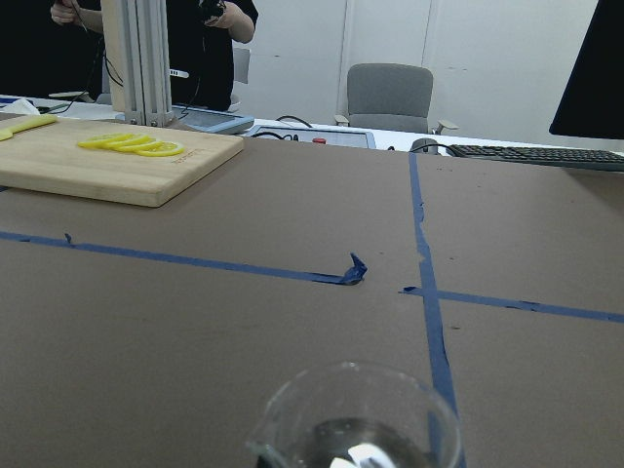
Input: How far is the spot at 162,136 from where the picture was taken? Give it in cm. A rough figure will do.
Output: The depth is 59cm.
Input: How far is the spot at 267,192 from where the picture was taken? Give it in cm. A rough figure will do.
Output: The depth is 47cm.
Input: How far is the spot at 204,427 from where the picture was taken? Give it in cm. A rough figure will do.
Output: The depth is 19cm.
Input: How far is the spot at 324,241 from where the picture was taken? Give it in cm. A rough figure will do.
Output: The depth is 37cm.
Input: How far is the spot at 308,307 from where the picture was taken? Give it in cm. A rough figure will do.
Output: The depth is 28cm.
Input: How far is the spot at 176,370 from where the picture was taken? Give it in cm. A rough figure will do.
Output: The depth is 22cm.
